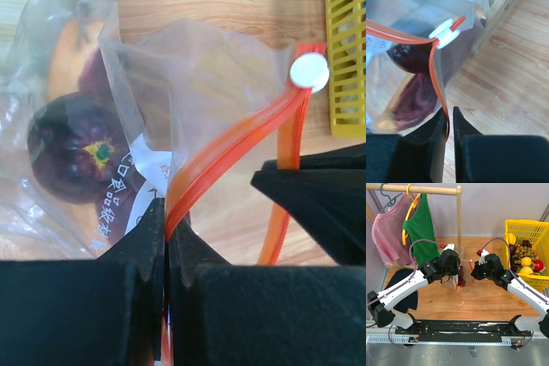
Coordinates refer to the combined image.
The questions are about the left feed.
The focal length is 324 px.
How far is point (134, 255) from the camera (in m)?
0.087
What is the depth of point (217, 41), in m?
0.399
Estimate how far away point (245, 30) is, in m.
0.412
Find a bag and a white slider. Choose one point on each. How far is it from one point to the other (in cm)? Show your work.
Bag: pixel (48, 77), depth ~ 32.4 cm
White slider: pixel (308, 73), depth ~ 14.0 cm
Offset in the image plane ~ 18.9 cm
Depth offset = 32.4 - 14.0 = 18.4 cm
Total distance = sqrt(offset in the image plane**2 + depth offset**2) = sqrt(18.9**2 + 18.4**2) = 26.4 cm
